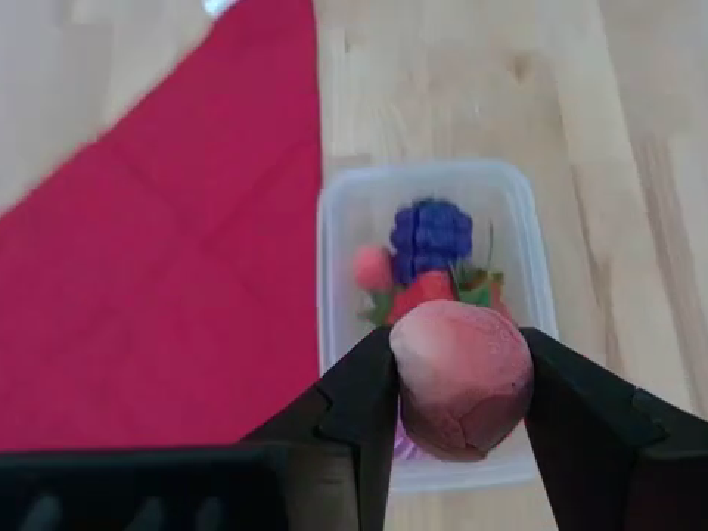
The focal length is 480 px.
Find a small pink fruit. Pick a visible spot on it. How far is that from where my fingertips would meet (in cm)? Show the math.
Where the fingertips would meet: pixel (465, 353), depth ≈ 11.0 cm
Small pink fruit: pixel (373, 257), depth ≈ 28.7 cm
Forward = object depth - fingertip depth = 28.7 - 11.0 = 17.7 cm
Right of the fingertips ≈ -3.8 cm
Down from the fingertips ≈ -2.7 cm
Total distance = sqrt(forward^2 + right^2 + down^2) = sqrt(17.7^2 + (-3.8)^2 + (-2.7)^2) = 18.3 cm
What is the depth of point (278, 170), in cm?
32.8
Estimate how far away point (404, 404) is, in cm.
9.1
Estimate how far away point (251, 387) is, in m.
0.29
